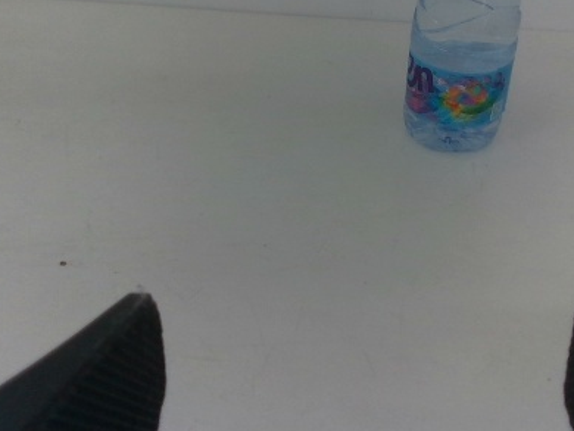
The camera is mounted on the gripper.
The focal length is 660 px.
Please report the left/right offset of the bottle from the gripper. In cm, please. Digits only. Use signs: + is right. 7.1
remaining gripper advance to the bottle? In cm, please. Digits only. 29.2
